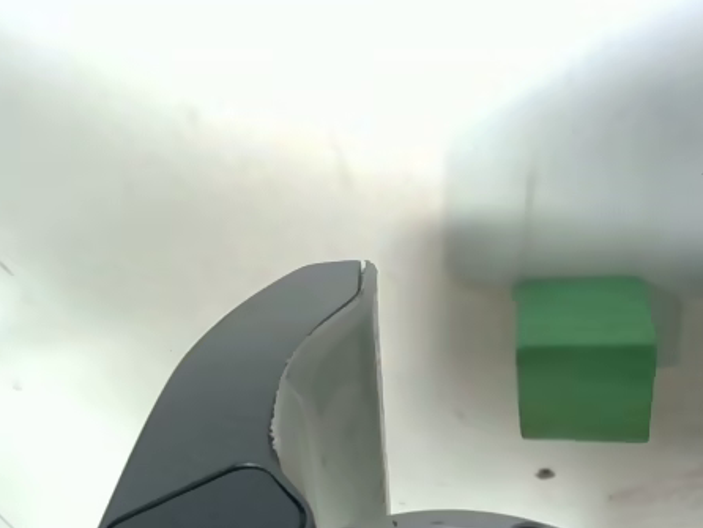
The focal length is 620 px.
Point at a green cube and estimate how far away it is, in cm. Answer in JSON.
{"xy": [585, 330], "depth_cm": 18.4}
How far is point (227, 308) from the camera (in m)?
0.254
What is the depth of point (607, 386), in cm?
18.4
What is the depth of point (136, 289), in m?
0.260
